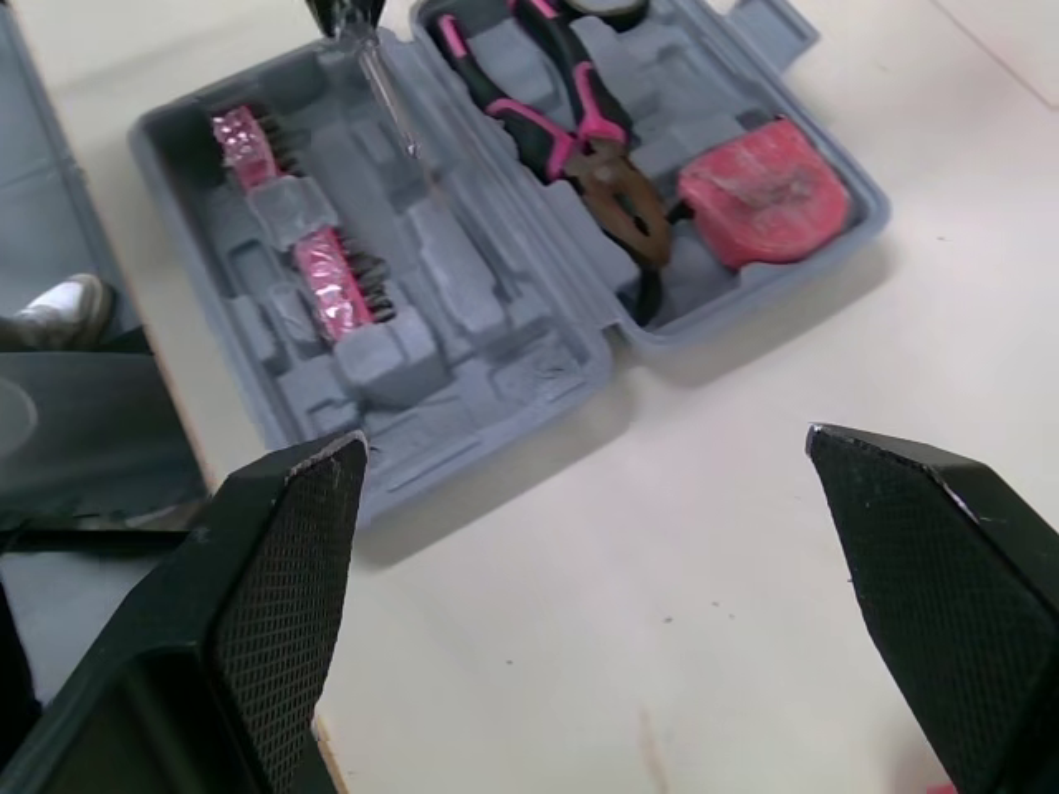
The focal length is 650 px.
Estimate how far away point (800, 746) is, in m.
0.203
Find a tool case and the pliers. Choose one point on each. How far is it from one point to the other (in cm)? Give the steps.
Tool case: at (508, 285), depth ≈ 24.5 cm
Pliers: at (589, 156), depth ≈ 26.4 cm
Difference in the image plane ≈ 6.5 cm
Depth difference = 26.4 − 24.5 = 1.9 cm
Total distance = √(difference in the image plane² + depth difference²) = √(6.5² + 1.9²) = 6.8 cm
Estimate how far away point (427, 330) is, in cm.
23.6
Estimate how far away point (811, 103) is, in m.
0.288
